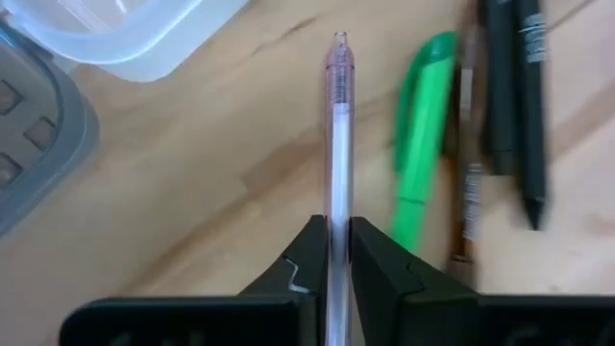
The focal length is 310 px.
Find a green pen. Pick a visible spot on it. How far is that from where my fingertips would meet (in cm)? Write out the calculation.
Where the fingertips would meet: pixel (339, 230), depth: about 11.0 cm
Green pen: pixel (426, 87), depth: about 10.9 cm
Ahead = object depth - fingertip depth = 10.9 - 11.0 = -0.1 cm
Right of the fingertips: about 3.1 cm
Down from the fingertips: about -5.0 cm
Straight-line distance = sqrt(ahead^2 + right^2 + down^2) = sqrt((-0.1)^2 + 3.1^2 + (-5.0)^2) = 5.9 cm
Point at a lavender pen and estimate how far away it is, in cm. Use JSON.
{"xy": [340, 59], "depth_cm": 11.3}
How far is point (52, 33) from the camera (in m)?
0.073
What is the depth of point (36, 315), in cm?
10.3
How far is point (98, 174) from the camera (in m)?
0.106
